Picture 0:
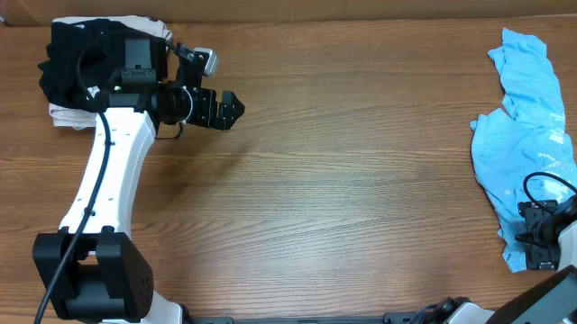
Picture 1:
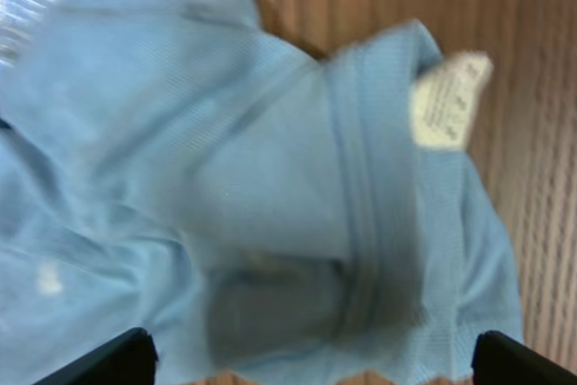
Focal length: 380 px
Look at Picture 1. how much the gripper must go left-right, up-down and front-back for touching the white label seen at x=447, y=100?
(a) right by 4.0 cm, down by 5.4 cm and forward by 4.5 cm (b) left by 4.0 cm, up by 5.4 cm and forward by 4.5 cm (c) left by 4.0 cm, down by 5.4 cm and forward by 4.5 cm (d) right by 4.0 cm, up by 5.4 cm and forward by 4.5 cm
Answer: (d)
